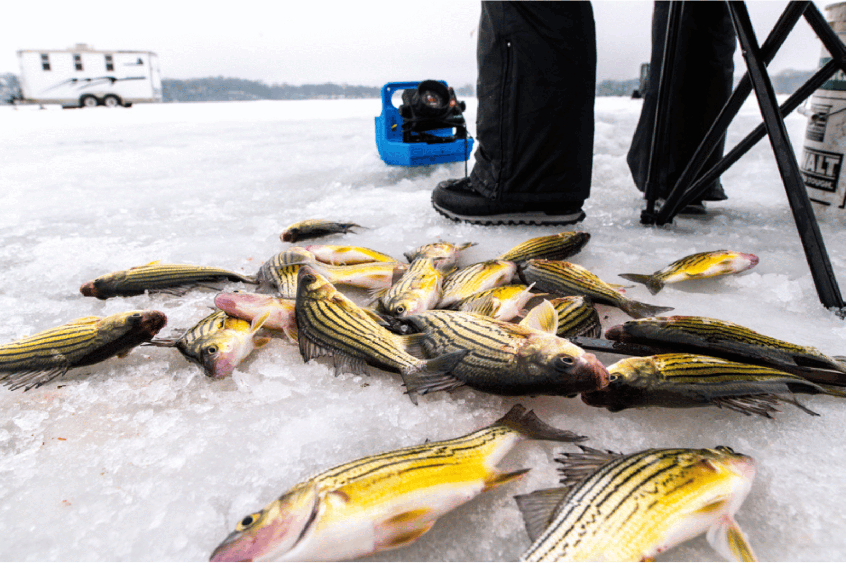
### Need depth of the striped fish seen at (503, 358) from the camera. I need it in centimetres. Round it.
approximately 53 cm

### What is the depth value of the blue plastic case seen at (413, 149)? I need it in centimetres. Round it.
approximately 140 cm

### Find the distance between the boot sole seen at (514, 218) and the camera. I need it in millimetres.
approximately 1005 mm

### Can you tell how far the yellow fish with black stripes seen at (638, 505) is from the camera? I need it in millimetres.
approximately 434 mm

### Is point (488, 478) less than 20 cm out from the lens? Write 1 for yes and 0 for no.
0

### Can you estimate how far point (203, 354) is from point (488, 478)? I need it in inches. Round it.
approximately 13 in

